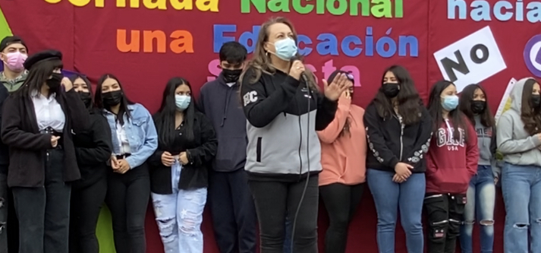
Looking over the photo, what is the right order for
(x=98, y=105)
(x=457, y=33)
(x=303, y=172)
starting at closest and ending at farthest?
(x=303, y=172) < (x=98, y=105) < (x=457, y=33)

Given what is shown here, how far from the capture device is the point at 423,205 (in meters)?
6.25

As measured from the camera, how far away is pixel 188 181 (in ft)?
19.0

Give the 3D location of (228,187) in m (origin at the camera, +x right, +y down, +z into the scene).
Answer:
(-0.33, 0.47, 5.97)

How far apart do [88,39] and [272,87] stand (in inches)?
84.4

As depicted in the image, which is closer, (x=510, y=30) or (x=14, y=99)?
(x=14, y=99)

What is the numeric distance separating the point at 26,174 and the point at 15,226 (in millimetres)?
624

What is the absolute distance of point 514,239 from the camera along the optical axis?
6571 mm

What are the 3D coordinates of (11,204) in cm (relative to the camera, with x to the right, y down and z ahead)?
(-182, 55, 536)

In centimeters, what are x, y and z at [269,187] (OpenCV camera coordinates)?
(-1, 35, 447)

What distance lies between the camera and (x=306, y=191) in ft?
15.0

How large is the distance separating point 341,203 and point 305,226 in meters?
1.39

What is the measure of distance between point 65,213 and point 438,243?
294 centimetres

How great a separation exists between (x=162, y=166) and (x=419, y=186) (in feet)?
6.61

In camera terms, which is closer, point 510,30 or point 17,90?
point 17,90

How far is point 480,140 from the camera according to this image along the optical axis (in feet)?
21.4

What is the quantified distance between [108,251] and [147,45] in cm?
163

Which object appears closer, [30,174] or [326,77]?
[30,174]

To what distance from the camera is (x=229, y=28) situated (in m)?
6.24

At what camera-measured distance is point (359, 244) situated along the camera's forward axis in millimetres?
6468

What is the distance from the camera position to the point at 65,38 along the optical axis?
5868 mm

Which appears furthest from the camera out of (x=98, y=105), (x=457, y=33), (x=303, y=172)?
(x=457, y=33)

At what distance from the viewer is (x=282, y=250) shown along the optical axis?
4.51 metres
